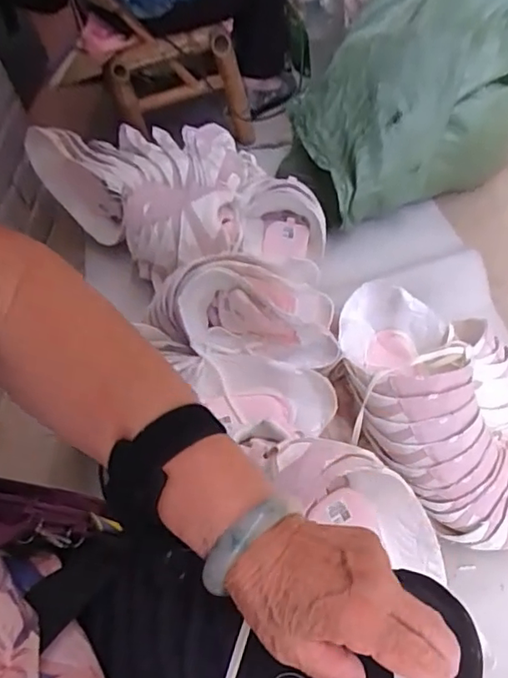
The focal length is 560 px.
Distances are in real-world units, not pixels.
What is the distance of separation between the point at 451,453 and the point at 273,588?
0.476m

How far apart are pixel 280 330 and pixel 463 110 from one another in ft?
2.166

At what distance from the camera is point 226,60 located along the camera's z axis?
56.58 inches

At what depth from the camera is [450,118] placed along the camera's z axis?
1181 mm

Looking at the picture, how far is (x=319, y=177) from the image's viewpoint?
1.364 metres

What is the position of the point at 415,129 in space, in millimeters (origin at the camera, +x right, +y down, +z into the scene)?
(340, -389, 1224)

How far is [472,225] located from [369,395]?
0.772 m

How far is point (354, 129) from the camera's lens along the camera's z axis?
3.995 ft

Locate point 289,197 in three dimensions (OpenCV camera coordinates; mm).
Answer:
(83, -237, 1151)

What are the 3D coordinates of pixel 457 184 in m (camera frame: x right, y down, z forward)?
(0.448, -0.304, 1.261)

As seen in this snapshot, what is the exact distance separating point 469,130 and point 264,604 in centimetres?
112.6

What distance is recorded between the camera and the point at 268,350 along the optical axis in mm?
814

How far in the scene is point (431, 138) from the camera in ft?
3.992

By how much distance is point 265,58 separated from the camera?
1577 millimetres

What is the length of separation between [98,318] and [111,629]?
0.602 ft

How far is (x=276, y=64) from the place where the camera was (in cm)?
158.0

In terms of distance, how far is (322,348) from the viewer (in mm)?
777

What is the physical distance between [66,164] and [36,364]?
965 millimetres
